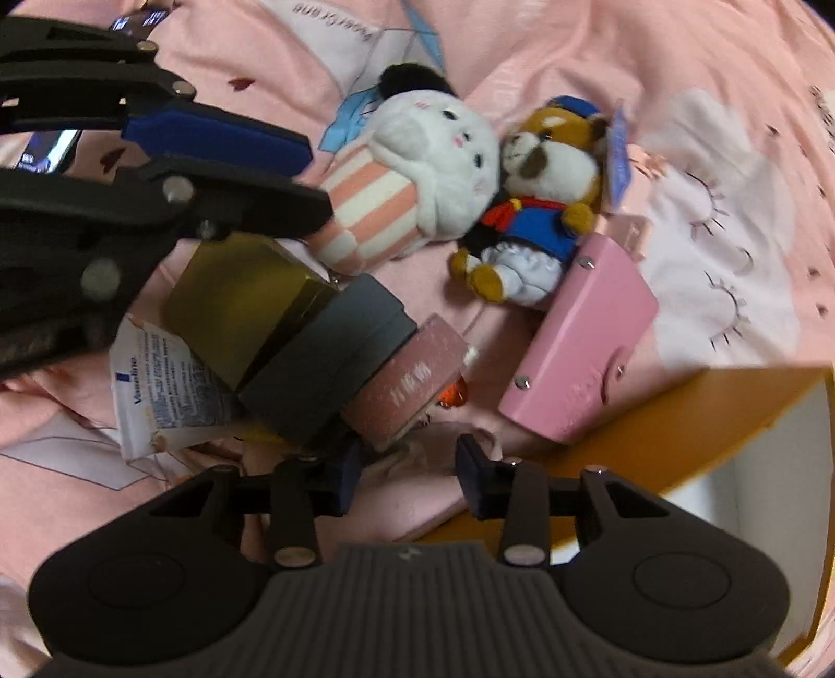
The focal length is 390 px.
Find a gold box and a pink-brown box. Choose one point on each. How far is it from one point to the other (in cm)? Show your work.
Gold box: at (240, 303), depth ≈ 14.9 cm
Pink-brown box: at (413, 386), depth ≈ 15.0 cm
Offset across the image ≈ 7.8 cm
Depth offset = 15.0 − 14.9 = 0.1 cm
Distance = √(offset across the image² + depth offset²) = √(7.8² + 0.1²) = 7.8 cm
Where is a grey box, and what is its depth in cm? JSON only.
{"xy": [329, 360], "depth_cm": 14.9}
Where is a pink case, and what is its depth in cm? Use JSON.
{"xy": [585, 344], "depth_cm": 18.1}
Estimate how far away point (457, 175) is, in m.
0.167
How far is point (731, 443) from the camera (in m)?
0.109
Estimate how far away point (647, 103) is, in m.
0.183
